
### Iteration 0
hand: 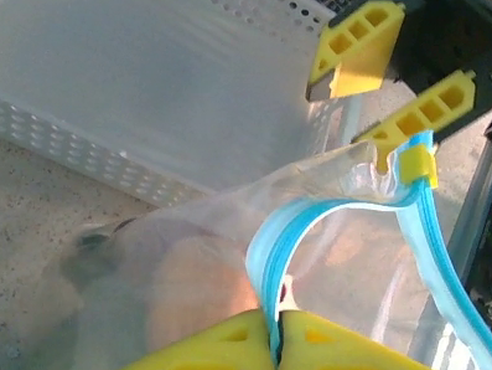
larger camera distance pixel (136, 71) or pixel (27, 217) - pixel (136, 71)
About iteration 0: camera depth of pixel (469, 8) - 23.0 cm

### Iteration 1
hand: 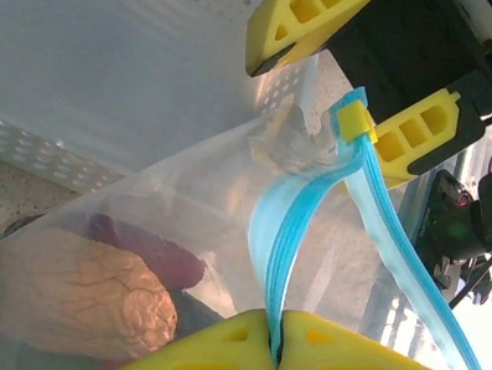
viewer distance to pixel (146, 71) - 45.1 cm
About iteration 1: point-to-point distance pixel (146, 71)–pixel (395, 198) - 32.8 cm
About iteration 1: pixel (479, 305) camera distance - 60.3 cm
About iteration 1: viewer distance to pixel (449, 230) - 55.9 cm
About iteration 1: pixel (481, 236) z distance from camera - 53.1 cm
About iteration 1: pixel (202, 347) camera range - 7.7 cm
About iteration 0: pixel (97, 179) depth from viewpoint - 40.4 cm
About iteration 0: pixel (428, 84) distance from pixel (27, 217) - 30.5 cm
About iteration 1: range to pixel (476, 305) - 60.2 cm
